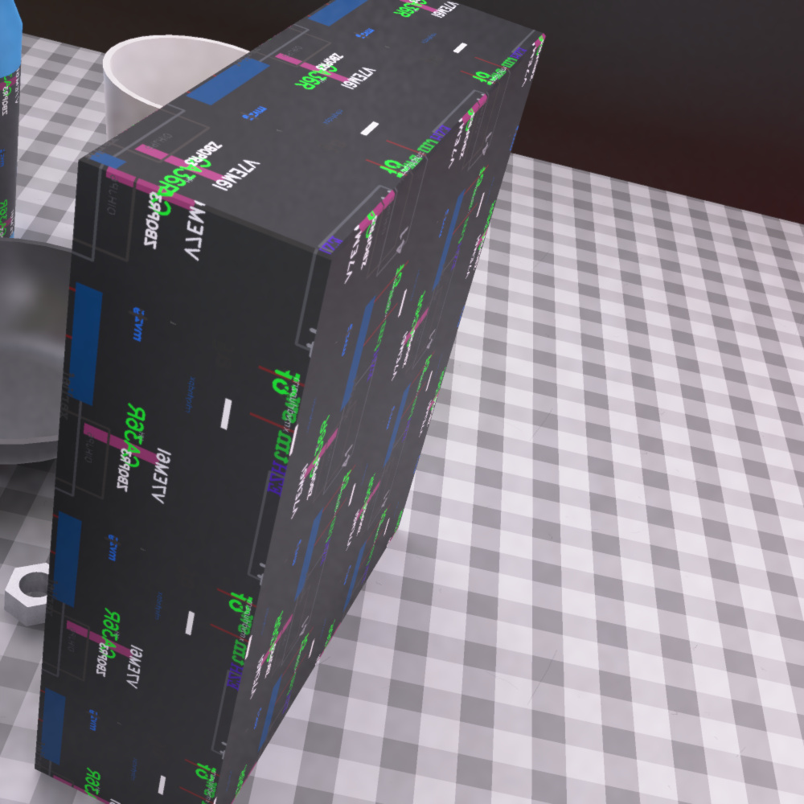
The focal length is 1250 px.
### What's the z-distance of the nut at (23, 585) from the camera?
44.8cm, roughly.

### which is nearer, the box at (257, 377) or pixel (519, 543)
The box at (257, 377) is closer to the camera.

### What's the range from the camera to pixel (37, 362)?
Roughly 55.1cm.

